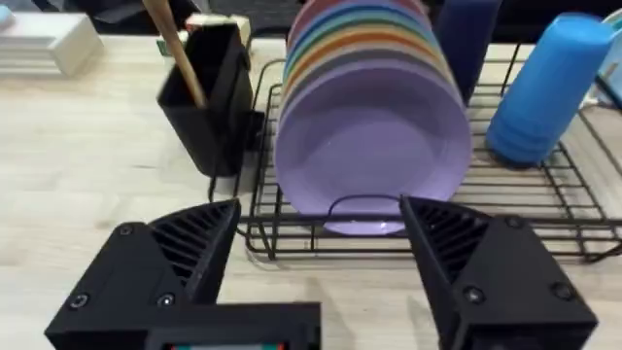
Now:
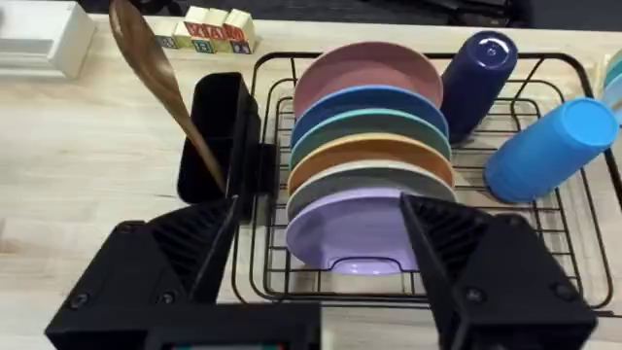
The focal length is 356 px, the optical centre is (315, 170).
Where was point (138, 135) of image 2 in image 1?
[124, 117]
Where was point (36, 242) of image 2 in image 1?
out of view
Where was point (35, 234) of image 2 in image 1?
out of view
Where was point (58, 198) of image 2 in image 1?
[24, 170]
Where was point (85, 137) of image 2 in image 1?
[68, 120]
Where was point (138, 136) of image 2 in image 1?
[124, 118]
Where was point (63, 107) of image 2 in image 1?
[52, 97]
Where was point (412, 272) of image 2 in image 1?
hidden
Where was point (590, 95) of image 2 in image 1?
hidden
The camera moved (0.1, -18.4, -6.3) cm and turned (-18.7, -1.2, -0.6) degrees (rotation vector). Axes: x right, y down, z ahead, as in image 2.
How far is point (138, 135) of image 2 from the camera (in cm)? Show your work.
Same point in image 1: (124, 117)
Lens distortion: small
Corrected for the turn = (124, 117) rotated by (18.7, 1.2, 0.6) degrees = (114, -14)
Parallax in y = -14 − 135 = -149 px
Pixels from centre = -14 − 170 = -184 px
Depth = (focal length × move down − pixels from centre × move ahead) / parallax = (356 × (-18.4) − (-184) × (-6.3)) / (-149) = (-6550.4 − 1159.2) / (-149) = -7709.6 / (-149) = 51.7 cm
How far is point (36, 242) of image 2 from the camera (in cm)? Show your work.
Same point in image 1: out of view, so can't triangulate
Depth ≈ 46.4 cm
